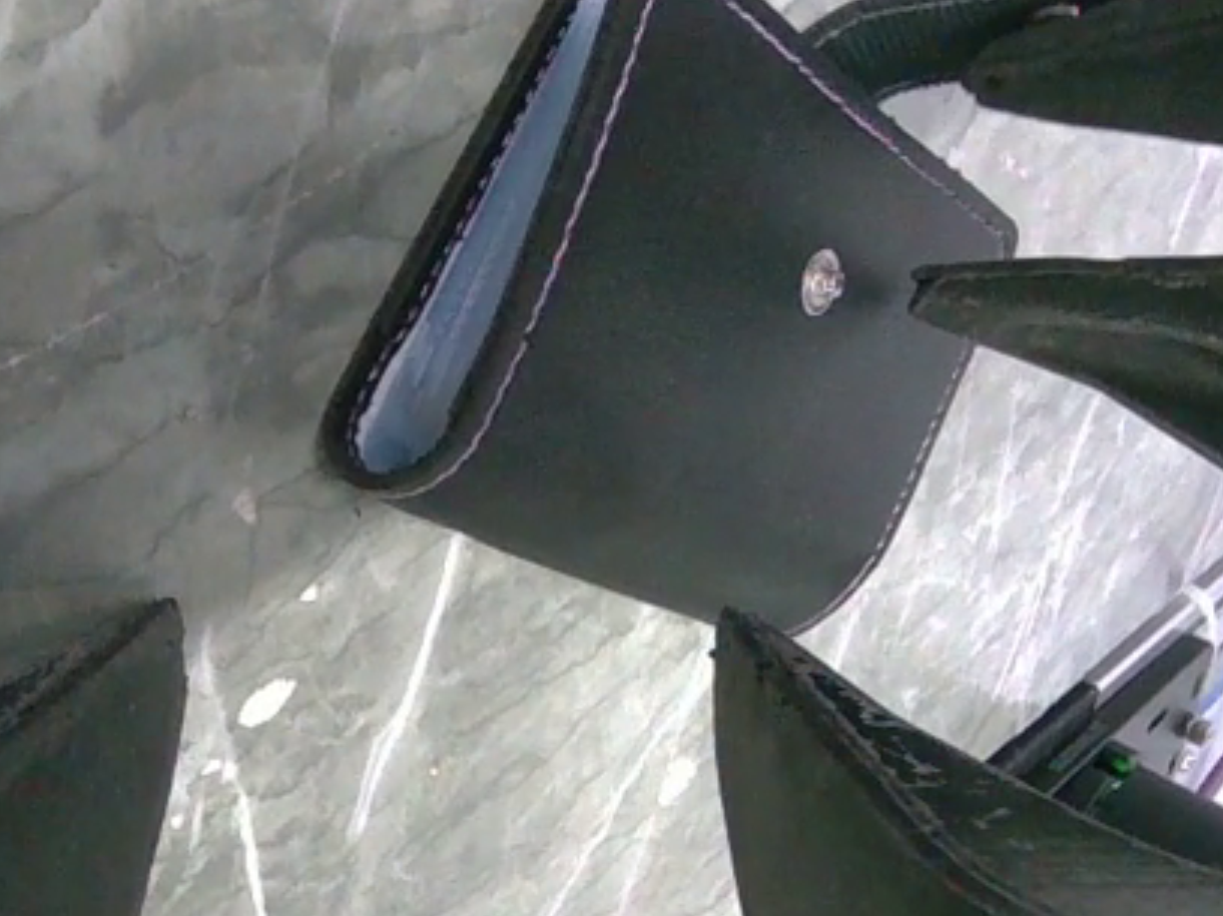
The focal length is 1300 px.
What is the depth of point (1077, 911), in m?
0.066
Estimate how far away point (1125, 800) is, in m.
0.394
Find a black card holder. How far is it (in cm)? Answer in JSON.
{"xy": [644, 388], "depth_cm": 16.0}
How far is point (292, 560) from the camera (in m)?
0.163
